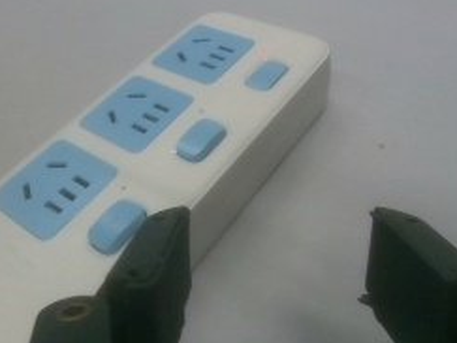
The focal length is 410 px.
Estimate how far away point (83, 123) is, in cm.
15.8
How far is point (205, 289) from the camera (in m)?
0.15
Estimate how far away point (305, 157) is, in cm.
17.5
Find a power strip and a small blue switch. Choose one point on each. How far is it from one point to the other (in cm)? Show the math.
Power strip: pixel (181, 138), depth ≈ 14.3 cm
Small blue switch: pixel (121, 221), depth ≈ 12.6 cm
Gap in the image plane ≈ 3.3 cm
Depth gap = 14.3 - 12.6 = 1.7 cm
Distance = √(gap in the image plane² + depth gap²) = √(3.3² + 1.7²) = 3.7 cm
